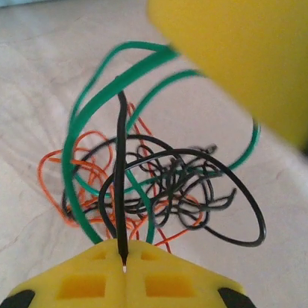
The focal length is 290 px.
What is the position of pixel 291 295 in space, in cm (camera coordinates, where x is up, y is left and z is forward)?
(-10.4, -10.1, 22.8)

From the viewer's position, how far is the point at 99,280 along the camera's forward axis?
70mm

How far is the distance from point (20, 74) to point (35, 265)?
124mm

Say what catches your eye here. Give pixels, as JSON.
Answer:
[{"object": "cables", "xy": [164, 180]}]

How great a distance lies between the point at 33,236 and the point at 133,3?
0.645 ft

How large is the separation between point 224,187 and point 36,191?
5.36 inches

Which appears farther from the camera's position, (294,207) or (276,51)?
(294,207)

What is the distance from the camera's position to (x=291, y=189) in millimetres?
254

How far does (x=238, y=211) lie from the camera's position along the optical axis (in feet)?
0.75

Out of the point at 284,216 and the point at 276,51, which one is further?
the point at 284,216

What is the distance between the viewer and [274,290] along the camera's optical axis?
8.79 inches

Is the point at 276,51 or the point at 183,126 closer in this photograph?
the point at 276,51

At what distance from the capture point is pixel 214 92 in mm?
250

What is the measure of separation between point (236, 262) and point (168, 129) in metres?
0.11

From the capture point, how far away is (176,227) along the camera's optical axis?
0.675ft

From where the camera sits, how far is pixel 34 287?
0.205 feet

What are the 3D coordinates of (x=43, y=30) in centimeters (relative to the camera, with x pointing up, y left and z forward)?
(9.1, 8.0, 20.4)

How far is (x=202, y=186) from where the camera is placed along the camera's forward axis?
8.53 inches
